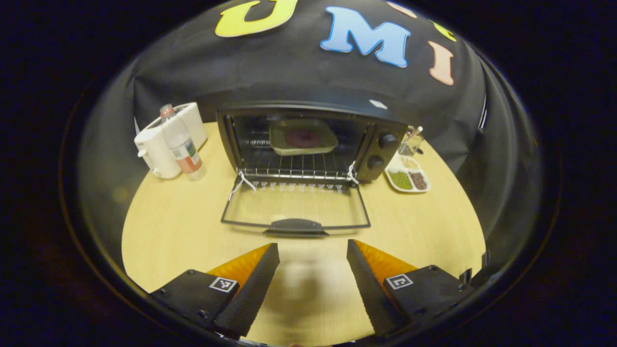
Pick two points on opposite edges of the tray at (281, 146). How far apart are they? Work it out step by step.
Real size ~ 16.4 cm
Edges: (269, 138), (334, 134)
Size in the image = sqrt((334 - 269)**2 + (138 - 134)**2) = 65 px
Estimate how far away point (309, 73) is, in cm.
41.4
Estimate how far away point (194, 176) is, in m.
0.319
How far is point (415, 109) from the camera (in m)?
0.495
